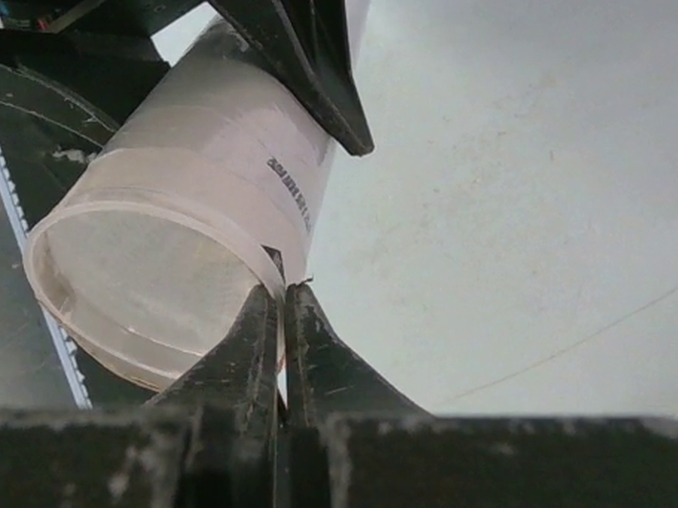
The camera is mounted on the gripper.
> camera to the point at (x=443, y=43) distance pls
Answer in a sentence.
The z-distance from the camera to the point at (x=443, y=43) is 18.8 in.
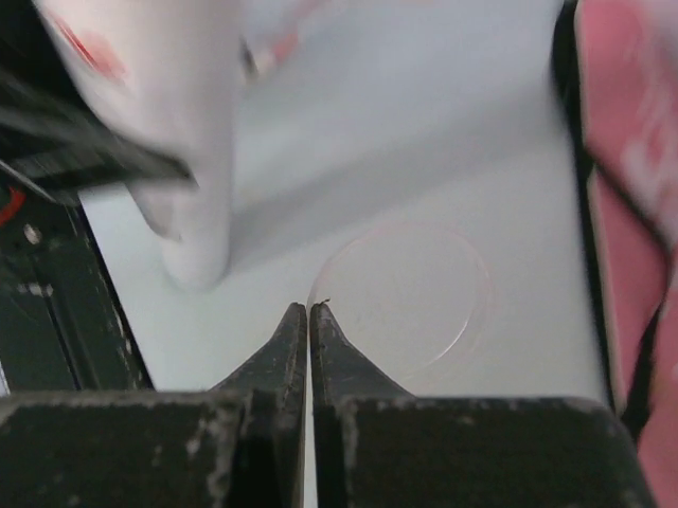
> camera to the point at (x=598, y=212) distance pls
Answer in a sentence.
The z-distance from the camera to the point at (x=598, y=212) is 21.2 in.
